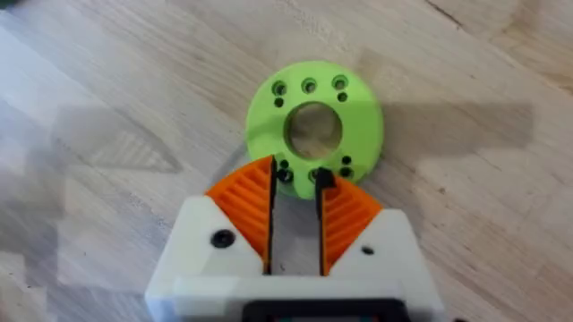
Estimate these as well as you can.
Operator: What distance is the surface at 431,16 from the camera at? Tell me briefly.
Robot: The camera is 21.1 centimetres from the surface at 431,16.
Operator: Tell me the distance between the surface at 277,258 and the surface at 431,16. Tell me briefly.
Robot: I get 19.3 centimetres.
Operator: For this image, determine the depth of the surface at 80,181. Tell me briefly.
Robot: The surface at 80,181 sits about 25.1 centimetres away.
